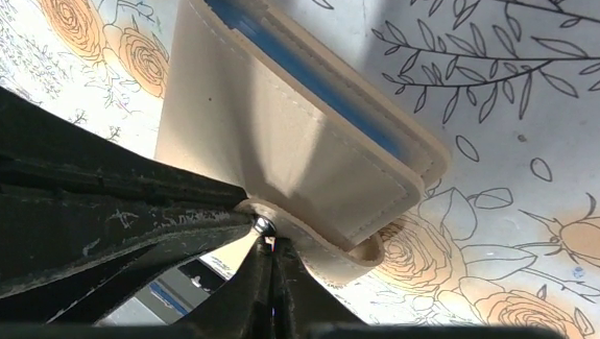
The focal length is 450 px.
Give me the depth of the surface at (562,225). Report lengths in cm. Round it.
10 cm
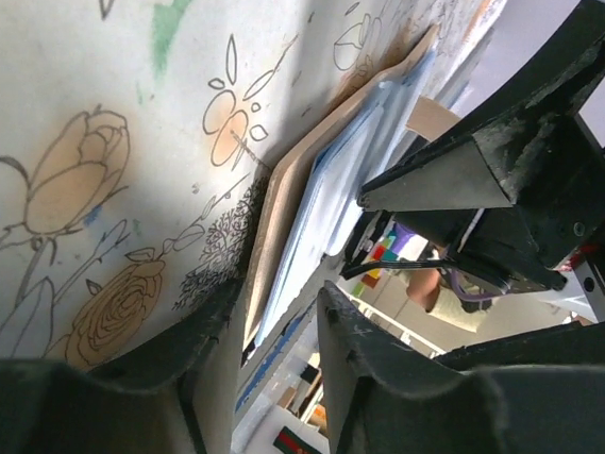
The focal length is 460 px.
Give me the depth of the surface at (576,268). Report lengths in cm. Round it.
20 cm
